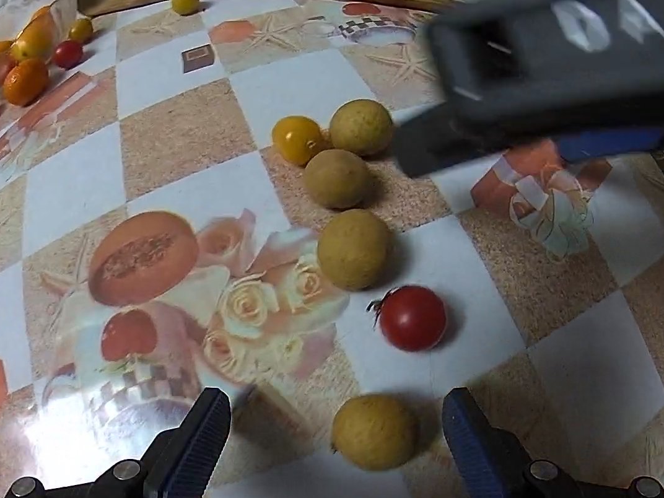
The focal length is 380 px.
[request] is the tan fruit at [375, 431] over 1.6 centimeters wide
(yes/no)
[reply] Yes
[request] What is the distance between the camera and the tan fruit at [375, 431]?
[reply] Approx. 11 centimeters
